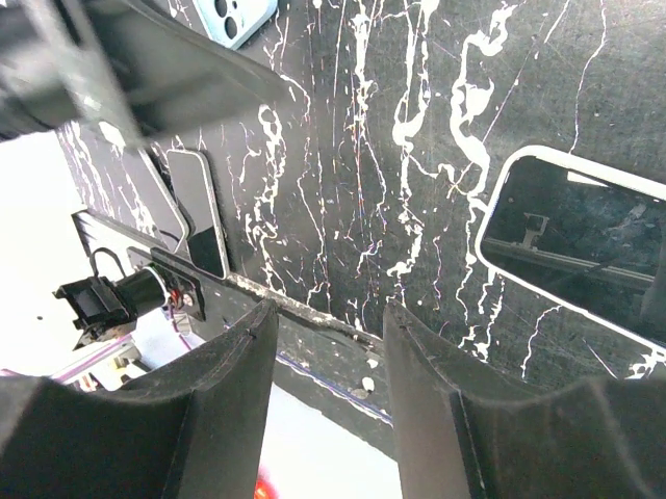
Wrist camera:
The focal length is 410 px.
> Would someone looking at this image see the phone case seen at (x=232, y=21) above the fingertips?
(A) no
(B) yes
B
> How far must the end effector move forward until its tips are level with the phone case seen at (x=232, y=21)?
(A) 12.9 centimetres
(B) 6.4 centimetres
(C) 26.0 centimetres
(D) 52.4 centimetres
C
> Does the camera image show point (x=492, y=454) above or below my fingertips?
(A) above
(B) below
B
